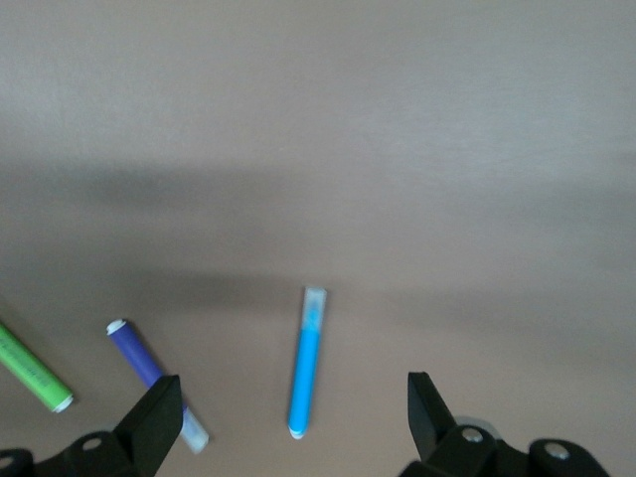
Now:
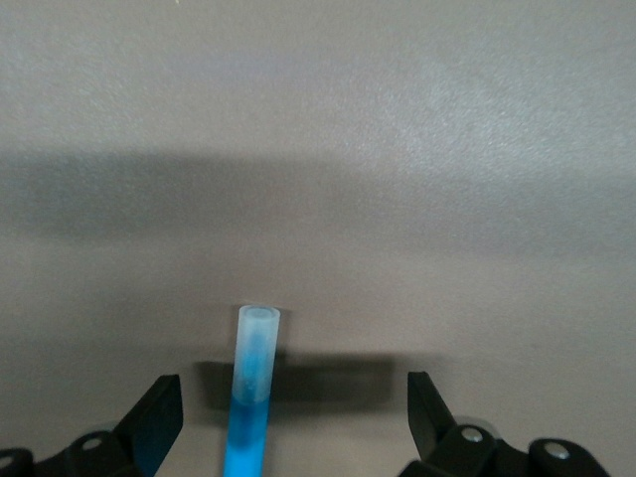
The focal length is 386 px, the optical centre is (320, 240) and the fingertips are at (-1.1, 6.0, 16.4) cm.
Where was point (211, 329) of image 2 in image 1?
[289, 299]
